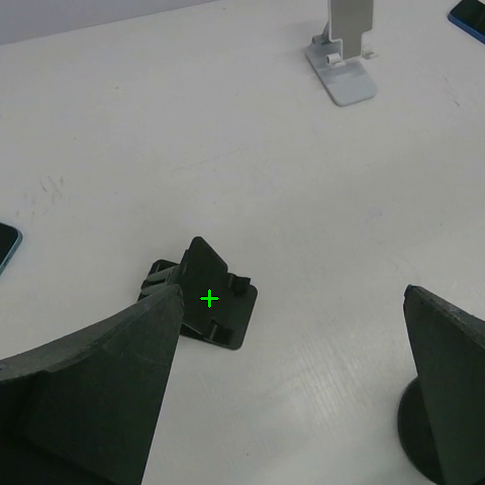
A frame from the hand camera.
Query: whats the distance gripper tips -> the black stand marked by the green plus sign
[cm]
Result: 21.7 centimeters
